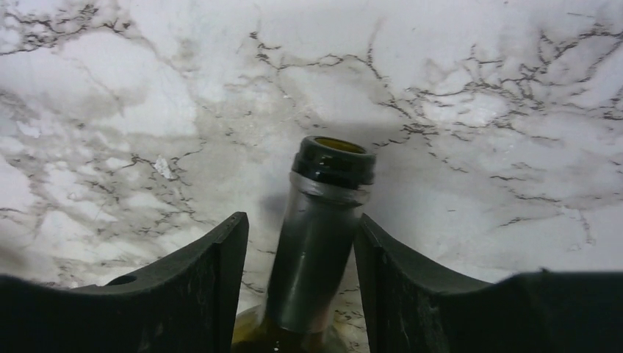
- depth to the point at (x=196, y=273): 8 centimetres
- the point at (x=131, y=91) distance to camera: 16 centimetres
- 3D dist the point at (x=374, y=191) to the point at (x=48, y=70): 18 centimetres
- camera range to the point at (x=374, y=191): 15 centimetres
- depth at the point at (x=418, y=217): 15 centimetres
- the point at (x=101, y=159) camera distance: 18 centimetres
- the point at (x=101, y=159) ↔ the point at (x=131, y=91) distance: 4 centimetres
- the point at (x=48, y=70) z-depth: 17 centimetres
